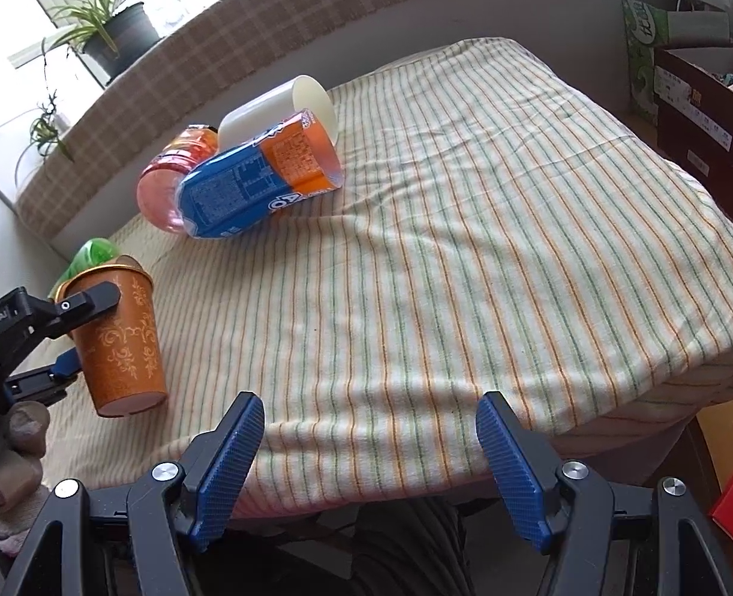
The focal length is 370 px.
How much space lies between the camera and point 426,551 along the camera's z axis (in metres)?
0.271

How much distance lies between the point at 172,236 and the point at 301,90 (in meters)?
0.208

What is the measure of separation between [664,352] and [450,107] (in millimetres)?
245

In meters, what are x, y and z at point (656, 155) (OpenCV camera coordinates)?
(0.180, -0.089, 0.164)

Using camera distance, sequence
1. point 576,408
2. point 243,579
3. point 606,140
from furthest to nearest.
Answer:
1. point 243,579
2. point 606,140
3. point 576,408

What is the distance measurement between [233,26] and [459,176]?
42.5cm

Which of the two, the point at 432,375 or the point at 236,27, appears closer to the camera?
the point at 432,375

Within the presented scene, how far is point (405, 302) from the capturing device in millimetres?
178

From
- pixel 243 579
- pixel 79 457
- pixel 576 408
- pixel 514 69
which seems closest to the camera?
pixel 576 408

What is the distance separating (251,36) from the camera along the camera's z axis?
0.404m

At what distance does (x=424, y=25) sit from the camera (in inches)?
16.43

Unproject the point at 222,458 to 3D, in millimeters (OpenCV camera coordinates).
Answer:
(-36, 40, 81)

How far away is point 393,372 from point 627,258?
0.121 metres

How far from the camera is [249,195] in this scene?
241mm

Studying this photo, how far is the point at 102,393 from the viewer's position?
167 mm

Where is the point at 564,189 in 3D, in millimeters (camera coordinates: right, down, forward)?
(108, -60, 176)

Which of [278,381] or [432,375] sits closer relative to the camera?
[432,375]

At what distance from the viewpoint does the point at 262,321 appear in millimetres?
218

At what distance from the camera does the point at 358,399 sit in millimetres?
156

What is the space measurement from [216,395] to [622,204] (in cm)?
24.9

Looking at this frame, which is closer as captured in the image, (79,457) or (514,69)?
(79,457)

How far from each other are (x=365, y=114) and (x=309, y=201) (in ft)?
0.380

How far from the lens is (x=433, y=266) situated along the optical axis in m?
0.182
